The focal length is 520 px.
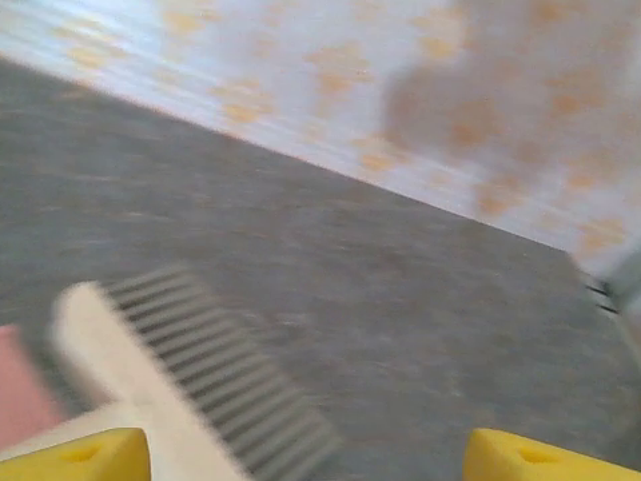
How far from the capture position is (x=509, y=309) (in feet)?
1.569

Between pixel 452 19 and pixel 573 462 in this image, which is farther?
pixel 452 19

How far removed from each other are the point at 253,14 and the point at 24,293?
290 mm

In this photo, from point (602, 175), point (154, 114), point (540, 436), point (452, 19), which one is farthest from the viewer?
point (602, 175)

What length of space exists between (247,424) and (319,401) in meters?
0.051

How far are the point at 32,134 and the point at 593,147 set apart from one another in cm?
51.4

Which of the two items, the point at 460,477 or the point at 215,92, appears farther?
the point at 215,92

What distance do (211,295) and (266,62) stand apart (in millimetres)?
232

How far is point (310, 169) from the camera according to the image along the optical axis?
1.715 feet

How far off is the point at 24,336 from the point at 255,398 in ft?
0.427

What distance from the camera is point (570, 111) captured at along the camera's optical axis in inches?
19.91

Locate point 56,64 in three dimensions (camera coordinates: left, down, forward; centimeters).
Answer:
(23.6, -15.7, 46.3)

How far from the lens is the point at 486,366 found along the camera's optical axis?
40.4cm

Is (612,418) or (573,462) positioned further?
(612,418)

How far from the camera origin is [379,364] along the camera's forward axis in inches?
14.19

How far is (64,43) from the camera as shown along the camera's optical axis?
0.453 metres

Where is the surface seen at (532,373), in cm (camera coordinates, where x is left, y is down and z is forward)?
(-17.1, 10.8, 42.2)

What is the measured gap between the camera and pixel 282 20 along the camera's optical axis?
17.56 inches

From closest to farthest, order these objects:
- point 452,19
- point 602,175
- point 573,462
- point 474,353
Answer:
1. point 573,462
2. point 474,353
3. point 452,19
4. point 602,175

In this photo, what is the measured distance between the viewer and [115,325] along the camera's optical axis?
0.902ft

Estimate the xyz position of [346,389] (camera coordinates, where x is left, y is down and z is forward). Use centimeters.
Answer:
(-1.7, 9.6, 33.2)

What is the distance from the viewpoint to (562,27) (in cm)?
45.5

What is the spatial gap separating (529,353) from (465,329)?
0.063 metres
